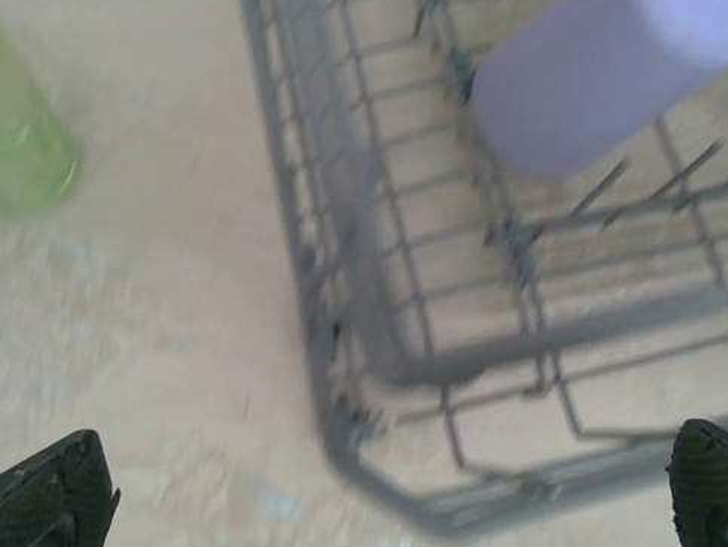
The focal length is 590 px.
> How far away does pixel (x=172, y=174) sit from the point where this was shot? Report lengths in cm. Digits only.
35.2
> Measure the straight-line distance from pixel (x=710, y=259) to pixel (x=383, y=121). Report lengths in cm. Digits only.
22.0
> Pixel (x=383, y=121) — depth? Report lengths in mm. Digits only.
366
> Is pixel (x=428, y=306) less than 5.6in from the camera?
no
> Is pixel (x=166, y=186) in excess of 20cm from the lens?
yes
